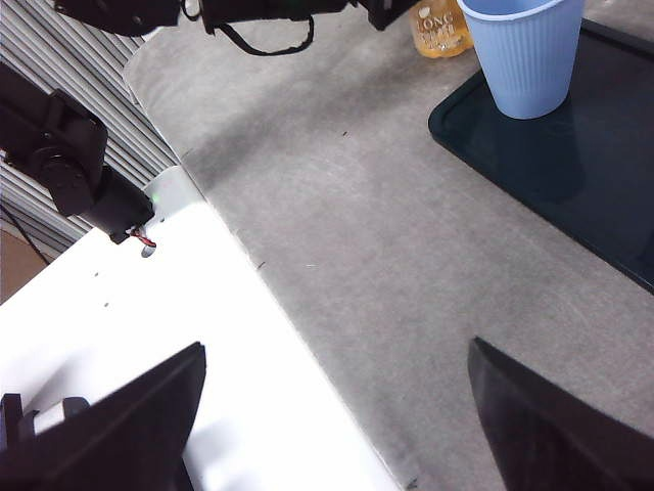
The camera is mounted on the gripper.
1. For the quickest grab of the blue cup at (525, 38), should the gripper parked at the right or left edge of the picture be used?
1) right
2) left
1
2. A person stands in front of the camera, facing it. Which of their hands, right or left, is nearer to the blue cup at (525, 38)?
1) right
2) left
2
